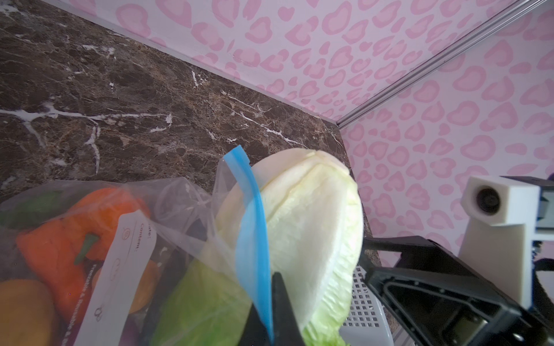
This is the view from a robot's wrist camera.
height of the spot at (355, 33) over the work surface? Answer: 249 millimeters
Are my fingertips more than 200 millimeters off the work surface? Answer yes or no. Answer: yes
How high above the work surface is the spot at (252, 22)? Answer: 127 millimeters
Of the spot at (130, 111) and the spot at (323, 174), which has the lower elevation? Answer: the spot at (130, 111)
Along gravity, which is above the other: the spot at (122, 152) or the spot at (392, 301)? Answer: the spot at (392, 301)
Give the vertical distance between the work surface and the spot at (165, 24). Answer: 30 millimeters
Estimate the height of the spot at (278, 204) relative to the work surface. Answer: 277 millimeters
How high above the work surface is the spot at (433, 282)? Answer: 293 millimeters
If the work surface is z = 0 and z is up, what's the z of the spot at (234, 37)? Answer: 78 millimeters
